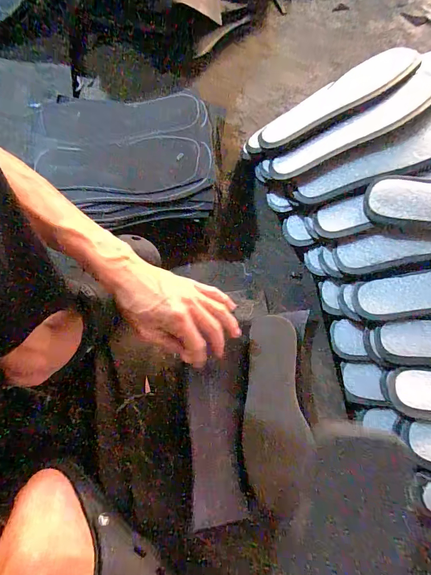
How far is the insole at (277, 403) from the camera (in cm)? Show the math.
Edges: (266, 315), (286, 516)
Actual size ~ 27.5 cm
Size in pixels = sqrt((286 - 266)**2 + (516 - 315)**2) = 202 px
Focal length ~ 340 px
Depth = focal length * actual size / size in pixels = 340 * 27.5 / 202 = 46.3 cm
